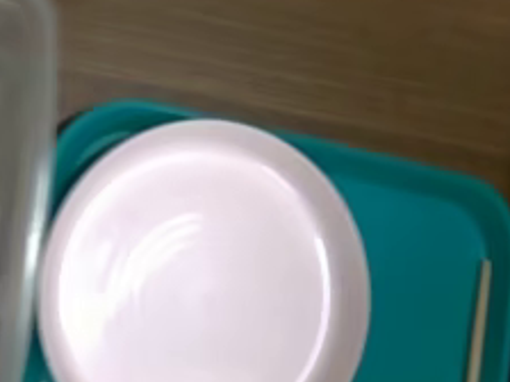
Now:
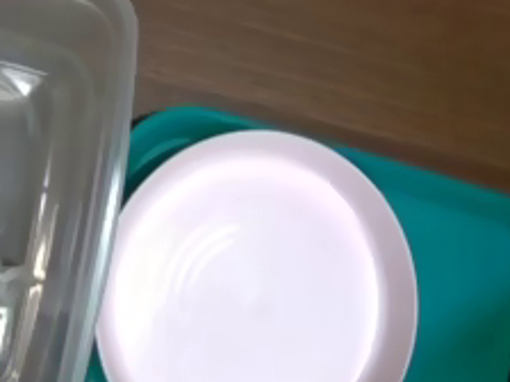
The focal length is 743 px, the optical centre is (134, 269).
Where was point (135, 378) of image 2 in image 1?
[87, 378]
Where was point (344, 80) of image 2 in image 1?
[284, 65]
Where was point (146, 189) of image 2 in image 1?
[86, 185]
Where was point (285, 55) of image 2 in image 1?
[223, 42]
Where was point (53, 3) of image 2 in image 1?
out of view
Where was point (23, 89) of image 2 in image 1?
out of view
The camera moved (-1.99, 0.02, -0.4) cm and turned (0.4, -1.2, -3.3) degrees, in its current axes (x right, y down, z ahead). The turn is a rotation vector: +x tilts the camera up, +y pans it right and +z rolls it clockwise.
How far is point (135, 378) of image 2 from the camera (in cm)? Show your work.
In image 1: (87, 378)
Lens distortion: small
Without the rotation = (87, 378) rotated by (-0.4, 1.2, 3.3) degrees = (96, 381)
Shift in x = 96 - 135 = -39 px
Pixels from centre = 96 - 134 = -38 px
Depth = (focal length * move right - pixels from centre * move ahead) / shift = (743 * (-1.99) - (-38) * (-0.4)) / (-39) = (-1478.57 - 15.2) / (-39) = -1493.77 / (-39) = 38.3 cm
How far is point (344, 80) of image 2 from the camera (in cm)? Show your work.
In image 1: (284, 65)
Lens distortion: small
Without the rotation = (284, 65) rotated by (-0.4, 1.2, 3.3) degrees = (311, 79)
Shift in x = 311 - 344 = -33 px
Pixels from centre = 311 - 134 = 177 px
Depth = (focal length * move right - pixels from centre * move ahead) / shift = (743 * (-1.99) - 177 * (-0.4)) / (-33) = (-1478.57 - (-70.8)) / (-33) = -1407.77 / (-33) = 42.7 cm
